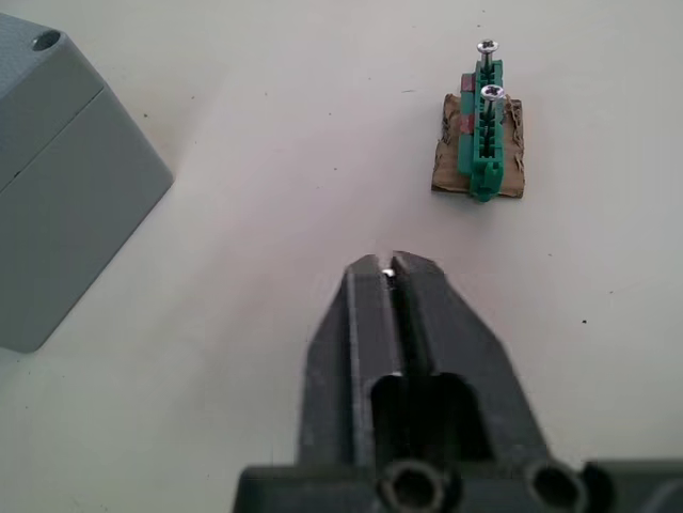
> The box at (59, 172) or point (212, 126): which one is nearer the camera?
The box at (59, 172).
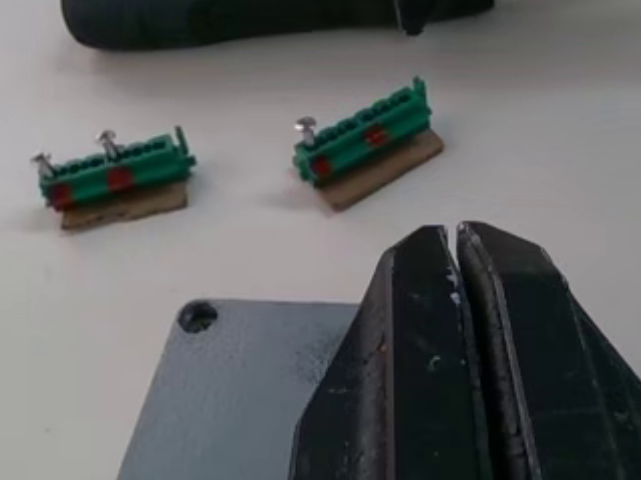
> Point (489, 374) or point (304, 141): which one is nearer the camera?
Point (489, 374).
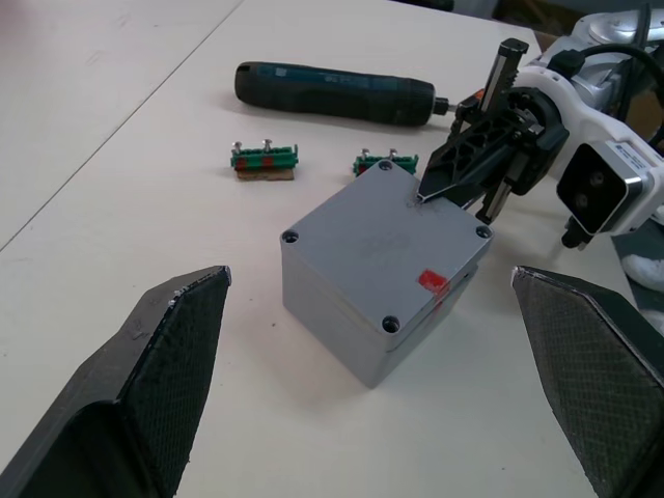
> Point (75, 229) or the lid at (388, 243): which one is nearer the camera?
The lid at (388, 243).
